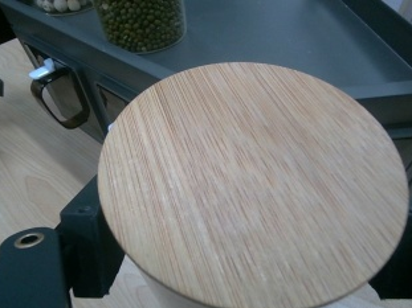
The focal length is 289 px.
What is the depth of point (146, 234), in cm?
6.1
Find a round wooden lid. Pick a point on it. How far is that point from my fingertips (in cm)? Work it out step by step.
Where the fingertips would meet: at (230, 175), depth ~ 11.2 cm
Round wooden lid: at (252, 185), depth ~ 6.7 cm
Forward = object depth - fingertip depth = 6.7 - 11.2 = -4.5 cm
Right of the fingertips ~ 0.2 cm
Down from the fingertips ~ 0.0 cm
Distance = sqrt(forward**2 + right**2 + down**2) = sqrt((-4.5)**2 + 0.2**2 + 0.0**2) = 4.5 cm
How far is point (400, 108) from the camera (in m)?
0.14
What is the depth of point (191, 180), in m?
0.07
